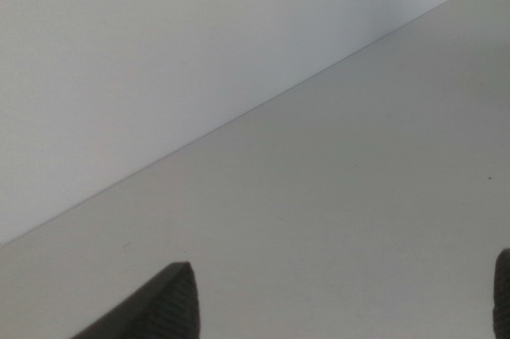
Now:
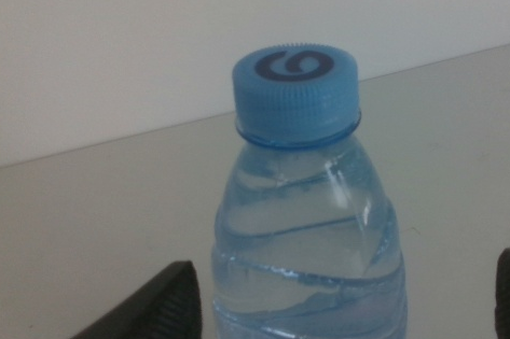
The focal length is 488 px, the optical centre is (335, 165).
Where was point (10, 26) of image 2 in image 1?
[98, 114]
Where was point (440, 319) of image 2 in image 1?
[372, 212]
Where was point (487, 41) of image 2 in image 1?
[384, 27]
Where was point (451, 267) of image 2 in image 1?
[375, 187]
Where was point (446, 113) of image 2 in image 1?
[365, 90]
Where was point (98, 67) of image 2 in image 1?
[149, 121]
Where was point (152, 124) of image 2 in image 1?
[186, 144]
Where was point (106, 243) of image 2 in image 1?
[197, 219]
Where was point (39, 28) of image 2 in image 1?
[114, 110]
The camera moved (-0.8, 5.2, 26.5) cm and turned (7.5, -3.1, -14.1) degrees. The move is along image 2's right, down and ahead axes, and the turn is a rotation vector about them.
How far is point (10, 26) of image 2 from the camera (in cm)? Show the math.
Match in image 1: (98, 114)
Lens distortion: small
Corrected for the turn = (98, 114) rotated by (-7.5, 3.1, 14.1) degrees = (143, 127)
Disparity in x = 143 - 10 = 133 px
Pixels from centre = 143 - 335 = -192 px
Depth = (focal length · move right - pixels from centre · move ahead) / disparity = (488 · (-0.8) - (-192) · 26.5) / 133 = (-390.4 - (-5088)) / 133 = 4697.6 / 133 = 35.3 cm
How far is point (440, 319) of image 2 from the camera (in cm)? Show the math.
Match in image 1: (372, 212)
Lens distortion: small
Corrected for the turn = (372, 212) rotated by (-7.5, 3.1, 14.1) degrees = (379, 289)
Disparity in x = 379 - 440 = -61 px
Pixels from centre = 379 - 335 = 44 px
Depth = (focal length · move right - pixels from centre · move ahead) / disparity = (488 · (-0.8) - 44 · 26.5) / (-61) = (-390.4 - 1166) / (-61) = -1556.4 / (-61) = 25.5 cm
